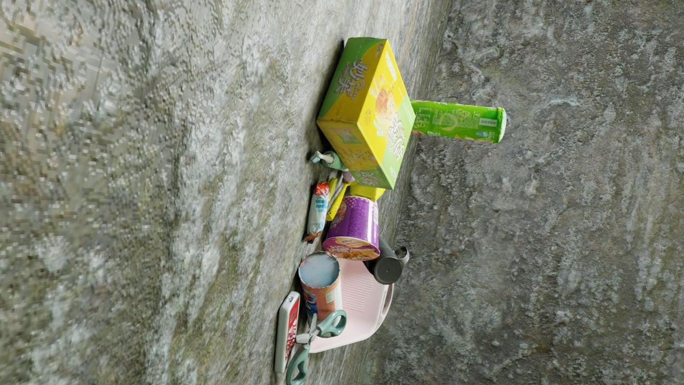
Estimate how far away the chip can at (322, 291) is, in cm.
87.5
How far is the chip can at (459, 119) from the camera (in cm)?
98.3
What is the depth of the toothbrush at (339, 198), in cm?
91.5
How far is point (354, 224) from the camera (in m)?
0.903
